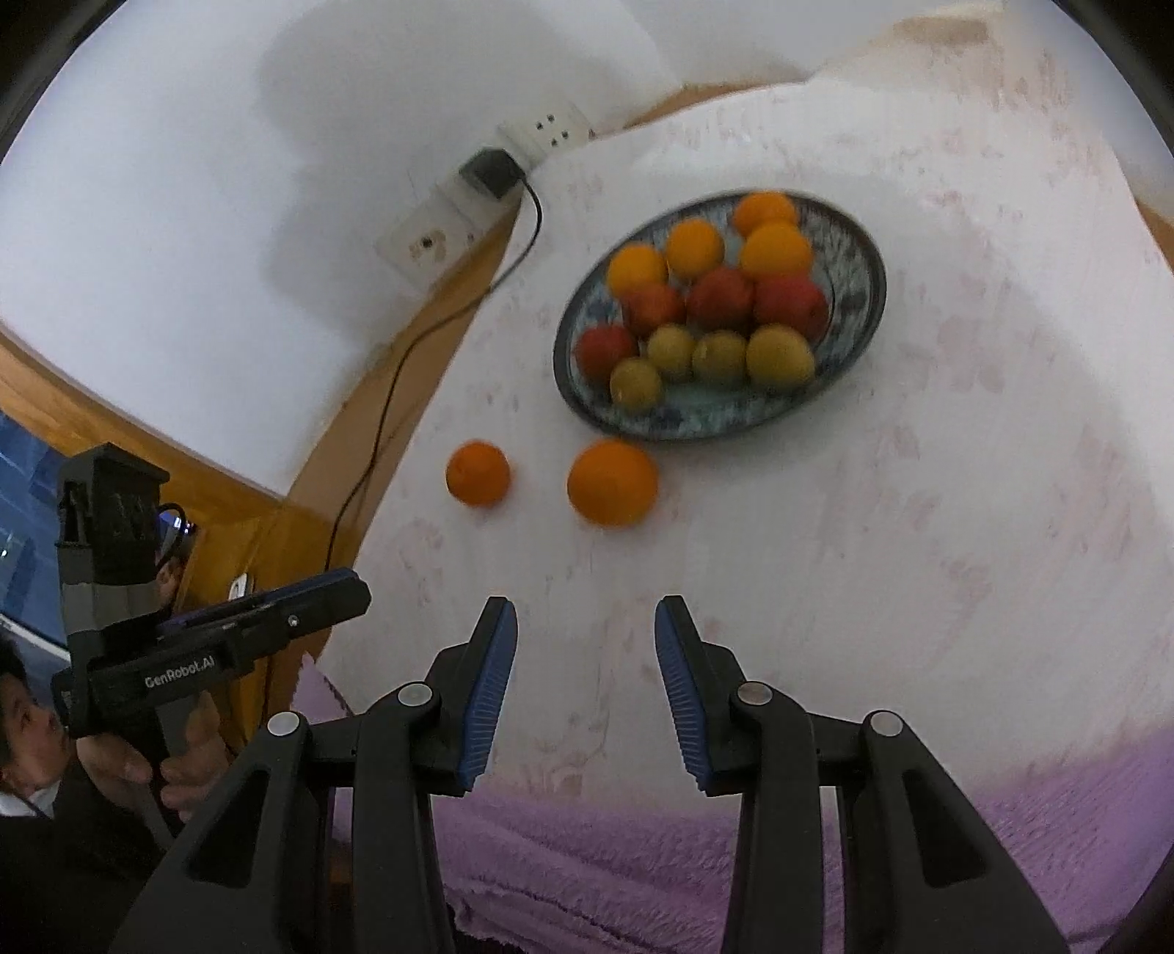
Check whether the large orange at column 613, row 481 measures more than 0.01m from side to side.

Yes

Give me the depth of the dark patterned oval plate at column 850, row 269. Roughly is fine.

About 17cm.

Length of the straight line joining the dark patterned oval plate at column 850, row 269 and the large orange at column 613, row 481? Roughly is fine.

Somewhere around 15cm.

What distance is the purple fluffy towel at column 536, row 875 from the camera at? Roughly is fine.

It's roughly 13cm from the lens.

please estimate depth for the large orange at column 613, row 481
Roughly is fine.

It's about 17cm away.

